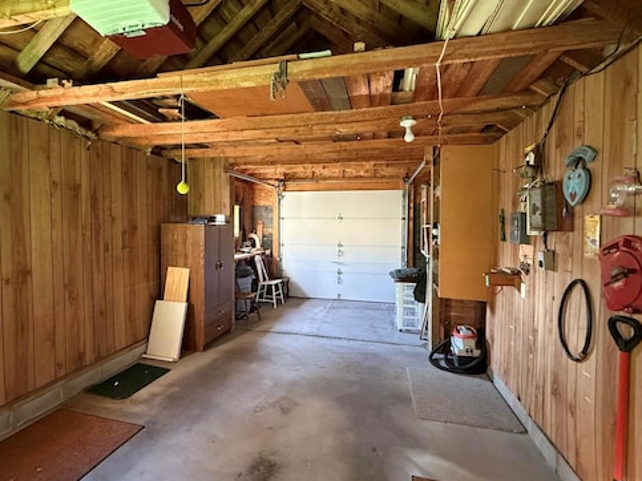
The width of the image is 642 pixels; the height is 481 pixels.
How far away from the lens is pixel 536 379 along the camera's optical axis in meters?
2.58

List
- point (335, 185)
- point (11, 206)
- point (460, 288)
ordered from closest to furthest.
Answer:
point (11, 206), point (460, 288), point (335, 185)

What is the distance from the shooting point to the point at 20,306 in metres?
2.43

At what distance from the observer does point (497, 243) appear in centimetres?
347

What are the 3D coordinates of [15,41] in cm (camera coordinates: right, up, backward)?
(-186, 121, -185)

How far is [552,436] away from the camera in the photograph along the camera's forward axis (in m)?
2.34

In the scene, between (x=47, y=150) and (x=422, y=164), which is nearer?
(x=47, y=150)

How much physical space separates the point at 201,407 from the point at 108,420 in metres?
0.71

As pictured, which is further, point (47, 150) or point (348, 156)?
point (348, 156)

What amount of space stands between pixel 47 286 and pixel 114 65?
1888mm

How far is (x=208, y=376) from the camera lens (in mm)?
3354

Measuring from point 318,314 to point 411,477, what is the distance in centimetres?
382

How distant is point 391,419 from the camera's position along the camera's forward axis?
9.11 feet

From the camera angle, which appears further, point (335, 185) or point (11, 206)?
point (335, 185)

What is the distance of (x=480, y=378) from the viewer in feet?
11.8

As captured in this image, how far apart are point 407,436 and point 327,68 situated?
2547 mm

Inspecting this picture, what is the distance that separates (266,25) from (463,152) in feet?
7.11

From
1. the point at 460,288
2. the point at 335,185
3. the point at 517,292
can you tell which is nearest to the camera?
the point at 517,292

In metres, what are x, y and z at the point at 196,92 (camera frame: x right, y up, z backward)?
(-0.82, 0.97, -2.11)

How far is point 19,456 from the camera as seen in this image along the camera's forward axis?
208 cm

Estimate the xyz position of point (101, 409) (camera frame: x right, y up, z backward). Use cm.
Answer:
(-184, -141, -267)

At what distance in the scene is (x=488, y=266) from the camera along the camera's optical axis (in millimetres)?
3522

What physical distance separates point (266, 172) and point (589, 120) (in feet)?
17.3
